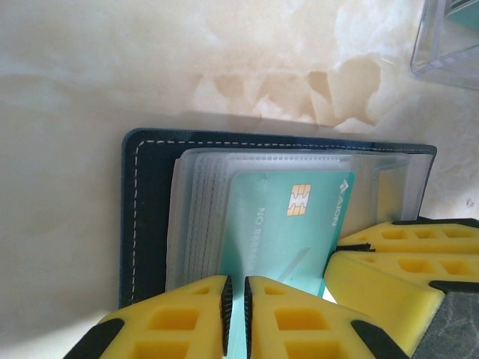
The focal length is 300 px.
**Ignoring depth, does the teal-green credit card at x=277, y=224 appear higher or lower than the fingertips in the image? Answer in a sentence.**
The teal-green credit card at x=277, y=224 is higher in the image.

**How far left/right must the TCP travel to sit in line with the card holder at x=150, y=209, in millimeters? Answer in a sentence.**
The left/right displacement of the card holder at x=150, y=209 relative to the tool tip is 24 mm to the left.

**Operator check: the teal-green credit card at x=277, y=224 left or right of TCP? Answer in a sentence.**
The teal-green credit card at x=277, y=224 lies to the gripper's right.

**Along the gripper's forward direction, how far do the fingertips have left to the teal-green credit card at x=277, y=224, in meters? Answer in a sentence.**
The axial distance from the jaws to the teal-green credit card at x=277, y=224 is 0.011 m.

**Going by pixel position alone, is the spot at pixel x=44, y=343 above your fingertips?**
No.

